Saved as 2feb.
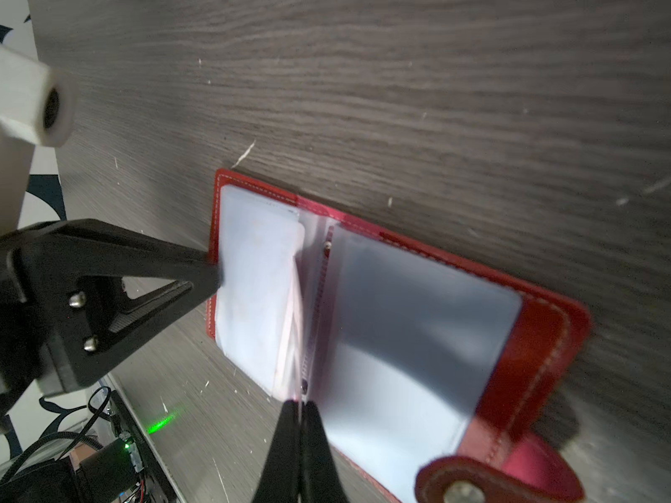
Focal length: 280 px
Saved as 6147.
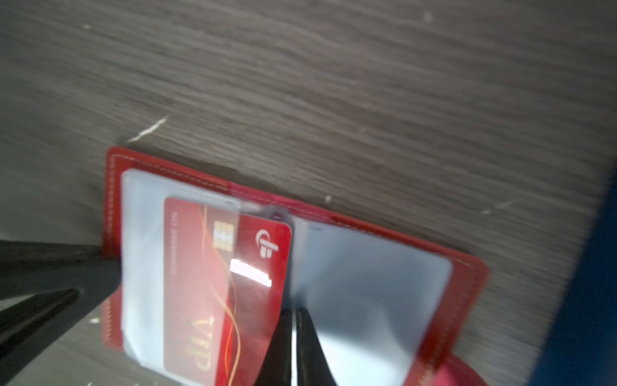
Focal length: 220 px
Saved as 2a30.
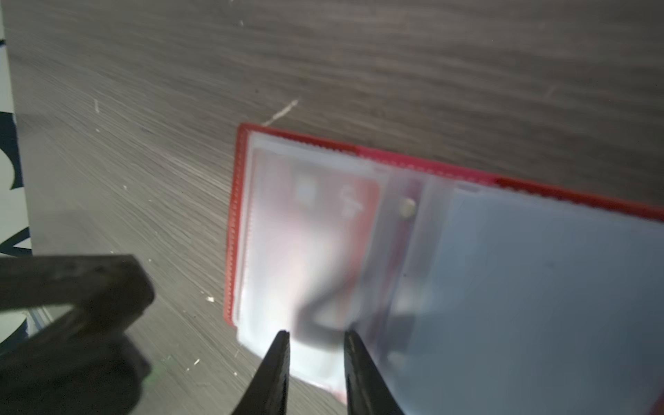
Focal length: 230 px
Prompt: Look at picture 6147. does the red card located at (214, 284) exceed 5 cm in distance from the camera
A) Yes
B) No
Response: A) Yes

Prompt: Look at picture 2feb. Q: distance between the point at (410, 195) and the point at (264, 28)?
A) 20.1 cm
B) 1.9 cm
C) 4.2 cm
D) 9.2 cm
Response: D) 9.2 cm

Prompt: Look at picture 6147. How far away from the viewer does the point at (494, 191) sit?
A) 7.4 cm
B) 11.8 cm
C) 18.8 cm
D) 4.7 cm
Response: A) 7.4 cm

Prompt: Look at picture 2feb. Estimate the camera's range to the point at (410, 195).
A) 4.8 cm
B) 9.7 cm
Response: B) 9.7 cm

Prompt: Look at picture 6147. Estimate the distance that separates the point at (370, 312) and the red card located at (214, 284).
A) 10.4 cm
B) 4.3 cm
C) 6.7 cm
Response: C) 6.7 cm

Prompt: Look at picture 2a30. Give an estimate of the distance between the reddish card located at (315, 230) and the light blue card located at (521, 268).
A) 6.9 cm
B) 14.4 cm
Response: A) 6.9 cm

